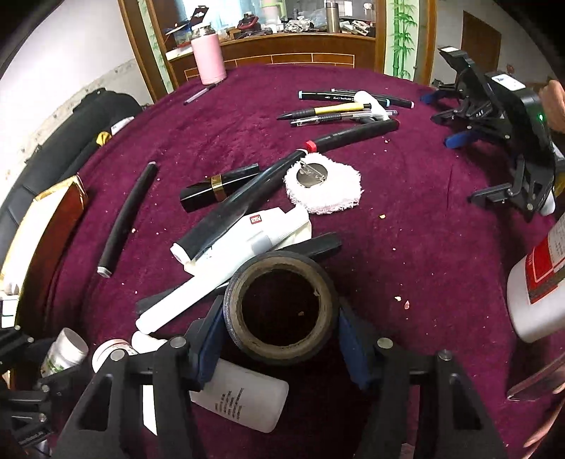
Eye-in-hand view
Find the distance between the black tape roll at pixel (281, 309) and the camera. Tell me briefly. 12.2 cm or so.
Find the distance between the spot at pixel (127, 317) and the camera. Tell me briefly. 13.2 cm or so.
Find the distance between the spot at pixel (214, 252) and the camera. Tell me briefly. 13.2 cm or so.
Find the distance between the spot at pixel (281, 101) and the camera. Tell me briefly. 29.1 cm or so.
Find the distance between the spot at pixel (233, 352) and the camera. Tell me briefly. 11.6 cm or so.
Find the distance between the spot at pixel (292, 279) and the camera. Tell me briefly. 11.7 cm or so.
